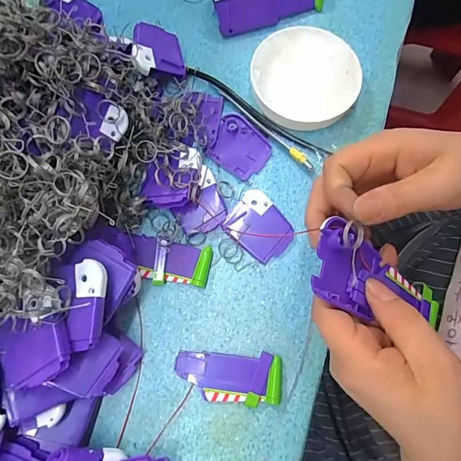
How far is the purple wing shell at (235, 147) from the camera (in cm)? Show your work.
Edge pixels: (219, 123), (268, 160)
Physical size ≈ 6.1 cm
Apparent size = sqrt((268 - 219)^2 + (160 - 123)^2) = 61 px
Focal length ≈ 350 px
Distance = focal length * physical size / apparent size = 350 * 6.1 / 61 = 35.0 cm
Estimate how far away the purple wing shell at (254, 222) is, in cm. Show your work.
Edge pixels: (236, 204), (285, 250)
Physical size ≈ 6.4 cm
Apparent size = sqrt((285 - 236)^2 + (250 - 204)^2) = 67 px
Distance = focal length * physical size / apparent size = 350 * 6.4 / 67 = 33.4 cm
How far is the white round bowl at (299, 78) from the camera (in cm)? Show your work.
Edge pixels: (249, 76), (362, 76)
Physical size ≈ 11.4 cm
Apparent size = 362 - 249 = 113 px
Distance = focal length * physical size / apparent size = 350 * 11.4 / 113 = 35.3 cm
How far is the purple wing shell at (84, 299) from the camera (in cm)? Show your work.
Edge pixels: (92, 259), (81, 351)
Physical size ≈ 6.6 cm
Apparent size = sqrt((92 - 81)^2 + (351 - 259)^2) = 93 px
Distance = focal length * physical size / apparent size = 350 * 6.6 / 93 = 24.8 cm
